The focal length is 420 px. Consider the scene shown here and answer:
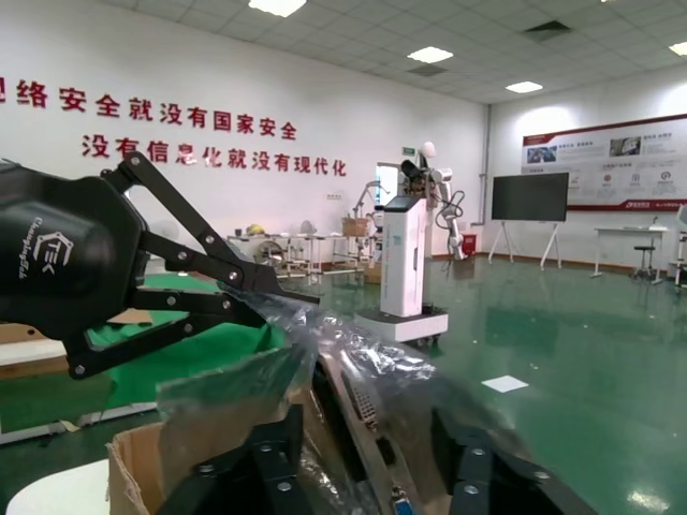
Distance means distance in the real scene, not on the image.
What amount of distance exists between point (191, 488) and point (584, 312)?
4897 mm

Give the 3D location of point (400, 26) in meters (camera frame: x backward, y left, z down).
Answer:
(-4.815, -0.636, -2.700)

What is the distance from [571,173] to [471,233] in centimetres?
181.7

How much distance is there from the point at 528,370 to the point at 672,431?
868mm

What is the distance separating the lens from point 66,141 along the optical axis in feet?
14.838

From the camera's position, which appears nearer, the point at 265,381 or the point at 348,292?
the point at 265,381

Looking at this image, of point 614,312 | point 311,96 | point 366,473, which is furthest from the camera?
point 311,96

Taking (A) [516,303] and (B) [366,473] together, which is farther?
(A) [516,303]

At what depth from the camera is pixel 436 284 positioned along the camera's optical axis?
5547 millimetres

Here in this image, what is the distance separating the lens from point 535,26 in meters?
4.730

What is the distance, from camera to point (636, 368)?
2927mm

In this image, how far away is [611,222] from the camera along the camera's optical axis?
615.3cm

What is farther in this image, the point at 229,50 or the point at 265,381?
the point at 229,50

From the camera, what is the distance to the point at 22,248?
7.15 inches

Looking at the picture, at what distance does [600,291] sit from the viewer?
518.2 centimetres

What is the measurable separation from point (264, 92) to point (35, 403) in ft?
14.722

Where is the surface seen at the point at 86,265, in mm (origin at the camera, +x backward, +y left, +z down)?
(-193, 120, 2)

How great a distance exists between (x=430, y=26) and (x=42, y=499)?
5.381 metres

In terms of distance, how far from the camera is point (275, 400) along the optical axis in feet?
0.545

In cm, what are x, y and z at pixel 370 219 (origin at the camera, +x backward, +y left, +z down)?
(-603.0, -35.9, -58.5)

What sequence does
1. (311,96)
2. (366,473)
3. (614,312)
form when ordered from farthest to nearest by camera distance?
(311,96)
(614,312)
(366,473)

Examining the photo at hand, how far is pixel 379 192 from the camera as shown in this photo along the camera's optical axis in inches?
256.79

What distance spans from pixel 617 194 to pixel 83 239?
721.8 cm
